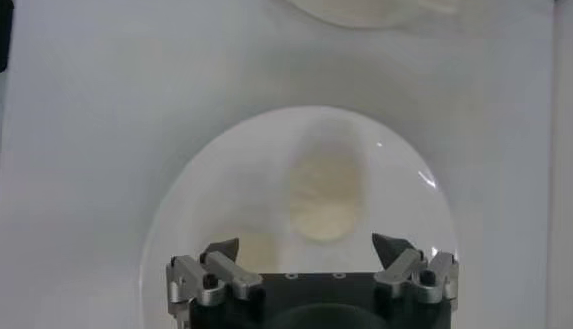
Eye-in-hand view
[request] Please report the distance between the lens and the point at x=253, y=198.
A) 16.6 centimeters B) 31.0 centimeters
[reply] B
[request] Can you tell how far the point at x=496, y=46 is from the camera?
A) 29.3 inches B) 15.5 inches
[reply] B
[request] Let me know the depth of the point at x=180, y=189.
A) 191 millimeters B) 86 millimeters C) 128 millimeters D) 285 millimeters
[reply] D
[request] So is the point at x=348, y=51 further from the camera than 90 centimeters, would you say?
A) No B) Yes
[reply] A
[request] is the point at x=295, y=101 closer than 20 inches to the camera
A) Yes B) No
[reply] A
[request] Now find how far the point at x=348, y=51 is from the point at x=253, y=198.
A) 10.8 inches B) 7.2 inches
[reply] B
